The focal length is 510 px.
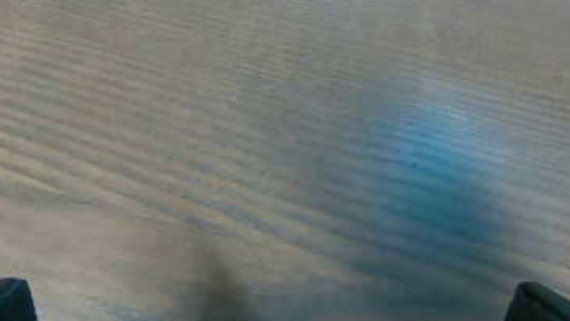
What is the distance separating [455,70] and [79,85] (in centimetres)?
17.3

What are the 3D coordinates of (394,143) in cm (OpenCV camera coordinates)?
(4.6, -0.7, 21.8)

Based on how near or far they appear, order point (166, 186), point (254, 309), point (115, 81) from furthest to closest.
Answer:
point (115, 81)
point (166, 186)
point (254, 309)

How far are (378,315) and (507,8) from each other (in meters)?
0.169

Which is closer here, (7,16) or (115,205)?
(115,205)

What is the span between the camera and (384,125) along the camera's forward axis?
22.2 cm

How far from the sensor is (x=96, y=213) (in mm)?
199

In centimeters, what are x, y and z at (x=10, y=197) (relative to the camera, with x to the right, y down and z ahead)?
(-11.0, 1.5, 20.0)

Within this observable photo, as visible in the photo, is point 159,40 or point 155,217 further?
point 159,40

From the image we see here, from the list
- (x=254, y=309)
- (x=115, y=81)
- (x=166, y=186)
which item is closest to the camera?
(x=254, y=309)

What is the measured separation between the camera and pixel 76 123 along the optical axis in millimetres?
217

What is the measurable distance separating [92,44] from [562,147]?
21.6cm

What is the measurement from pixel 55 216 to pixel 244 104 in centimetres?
9.0

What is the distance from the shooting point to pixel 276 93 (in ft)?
0.747

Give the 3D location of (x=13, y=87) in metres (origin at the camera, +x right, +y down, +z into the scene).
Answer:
(-0.123, -0.033, 0.224)

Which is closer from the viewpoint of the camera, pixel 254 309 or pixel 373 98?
pixel 254 309

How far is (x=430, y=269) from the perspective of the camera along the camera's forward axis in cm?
19.4

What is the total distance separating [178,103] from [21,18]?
0.097 metres

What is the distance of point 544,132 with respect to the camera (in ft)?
0.733

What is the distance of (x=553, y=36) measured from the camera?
0.817 feet

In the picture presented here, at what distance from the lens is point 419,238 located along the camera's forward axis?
20.0 cm

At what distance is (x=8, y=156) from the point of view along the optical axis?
0.683 ft

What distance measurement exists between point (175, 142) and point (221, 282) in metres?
0.062
